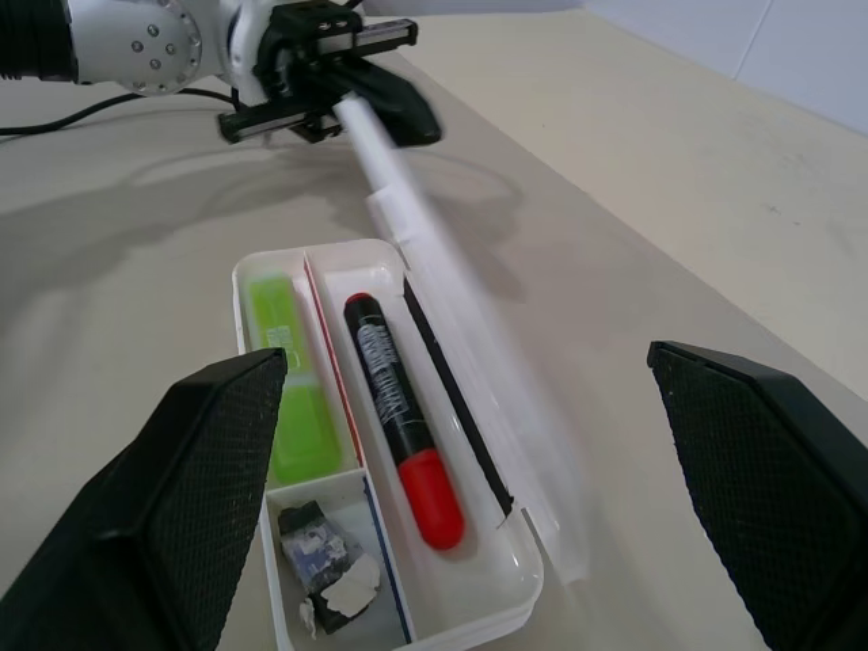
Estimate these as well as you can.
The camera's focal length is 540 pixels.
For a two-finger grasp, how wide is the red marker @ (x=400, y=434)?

Just about 18mm.

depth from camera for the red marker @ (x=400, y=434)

222mm, roughly.

